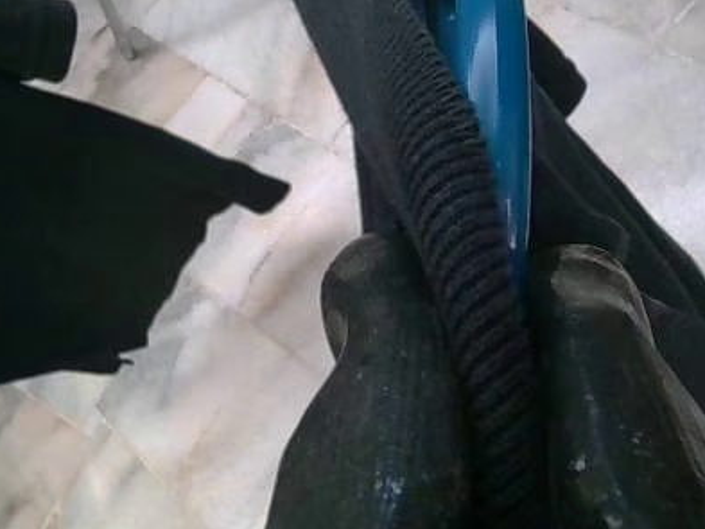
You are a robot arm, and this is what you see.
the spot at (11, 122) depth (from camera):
62 cm
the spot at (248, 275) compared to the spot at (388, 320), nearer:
the spot at (388, 320)
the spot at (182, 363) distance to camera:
112 cm
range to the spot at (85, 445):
118 cm
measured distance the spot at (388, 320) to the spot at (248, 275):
103 cm
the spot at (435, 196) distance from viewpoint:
7 cm
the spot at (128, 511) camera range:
111 cm
